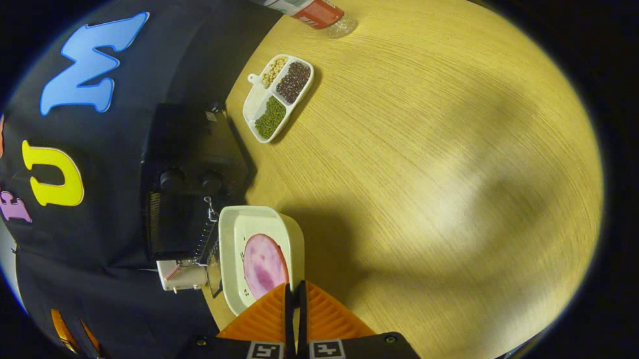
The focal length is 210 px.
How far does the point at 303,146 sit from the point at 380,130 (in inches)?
4.24

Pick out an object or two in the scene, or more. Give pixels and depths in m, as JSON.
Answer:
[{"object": "table", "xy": [445, 176], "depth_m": 0.140}, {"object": "white tray", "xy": [231, 253], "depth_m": 0.235}]

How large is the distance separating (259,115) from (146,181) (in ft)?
0.703

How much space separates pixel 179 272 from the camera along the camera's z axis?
1.557 feet

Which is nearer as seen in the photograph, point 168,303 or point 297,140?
point 297,140

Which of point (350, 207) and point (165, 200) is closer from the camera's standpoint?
point (350, 207)

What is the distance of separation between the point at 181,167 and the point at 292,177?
0.158 m

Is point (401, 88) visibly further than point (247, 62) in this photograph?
No

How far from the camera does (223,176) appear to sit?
0.297 m

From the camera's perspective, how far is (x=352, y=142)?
8.18 inches

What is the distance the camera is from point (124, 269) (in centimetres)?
53.0

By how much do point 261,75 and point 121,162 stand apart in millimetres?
519

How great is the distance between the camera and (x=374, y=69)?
189 mm

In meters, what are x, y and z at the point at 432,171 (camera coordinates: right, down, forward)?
(0.091, -0.010, 0.149)

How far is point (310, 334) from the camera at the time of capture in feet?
0.226

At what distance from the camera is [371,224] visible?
18.3cm

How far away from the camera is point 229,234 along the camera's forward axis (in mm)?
239

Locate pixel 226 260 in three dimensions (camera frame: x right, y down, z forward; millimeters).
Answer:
(-120, 119, 232)
